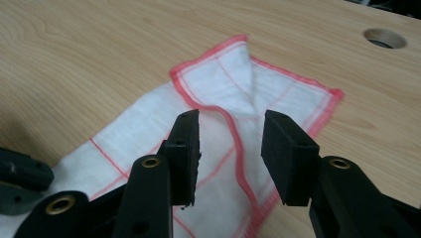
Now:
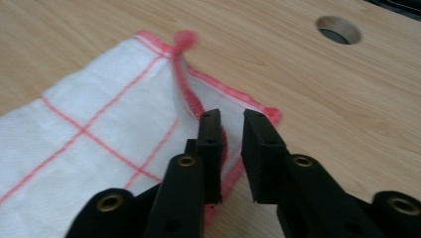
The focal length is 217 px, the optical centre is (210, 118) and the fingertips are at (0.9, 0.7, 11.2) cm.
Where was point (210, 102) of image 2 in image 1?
[287, 86]
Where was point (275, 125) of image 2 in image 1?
[339, 101]
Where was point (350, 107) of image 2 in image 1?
[402, 93]
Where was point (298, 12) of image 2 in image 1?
[347, 26]
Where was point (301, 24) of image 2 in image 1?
[350, 35]
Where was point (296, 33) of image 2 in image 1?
[347, 41]
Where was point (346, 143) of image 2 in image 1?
[401, 117]
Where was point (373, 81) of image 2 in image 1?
out of view
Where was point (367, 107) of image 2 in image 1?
[418, 93]
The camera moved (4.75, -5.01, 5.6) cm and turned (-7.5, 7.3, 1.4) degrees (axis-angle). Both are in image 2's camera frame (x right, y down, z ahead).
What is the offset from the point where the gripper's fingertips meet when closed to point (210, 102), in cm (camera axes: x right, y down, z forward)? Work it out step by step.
Same point in image 1: (287, 86)
Lens distortion: small
Without the rotation = (287, 86) rotated by (7.5, -7.3, -1.4) degrees = (258, 56)
Disparity in x = 258 − 210 = 48 px
Pixels from centre = 258 − 210 = 48 px
Depth = (focal length × move right − pixels from centre × move ahead) ÷ disparity = (217 × 4.75 − 48 × 5.6) ÷ 48 = (1030.75 − 268.8) ÷ 48 = 761.95 ÷ 48 = 15.9 cm
Right of the camera = (x − centre x) × depth ÷ focal length = (210 − 210) × 15.9 ÷ 217 = 0.0 cm
Down from the camera = (y − centre y) × depth ÷ focal length = (102 − 118) × 15.9 ÷ 217 = -1.2 cm
Offset = (right, down, depth) − fingertips = (0.0, -1.2, 15.9) − (0.9, 0.7, 11.2) = (-0.9, -1.9, 4.7) cm
Would the fingertips close on that exact spot? no
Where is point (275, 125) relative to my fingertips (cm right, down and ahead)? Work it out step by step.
Same point in image 1: (339, 101)
Lens distortion: small
Without the rotation = (339, 101) rotated by (7.5, -7.3, -1.4) degrees = (305, 71)
Disparity in y = 71 − 125 = -54 px
Pixels from centre = 71 − 118 = -47 px
Depth = (focal length × move down − pixels from centre × move ahead) ÷ disparity = (217 × (-5.01) − (-47) × 5.6) ÷ (-54) = (-1087.17 − (-263.2)) ÷ (-54) = -823.97 ÷ (-54) = 15.3 cm
Right of the camera = (x − centre x) × depth ÷ focal length = (275 − 210) × 15.3 ÷ 217 = 4.6 cm
Down from the camera = (y − centre y) × depth ÷ focal length = (125 − 118) × 15.3 ÷ 217 = 0.5 cm
Offset = (right, down, depth) − fingertips = (4.6, 0.5, 15.3) − (0.9, 0.7, 11.2) = (3.7, -0.2, 4.1) cm
Would the fingertips close on that exact spot? no
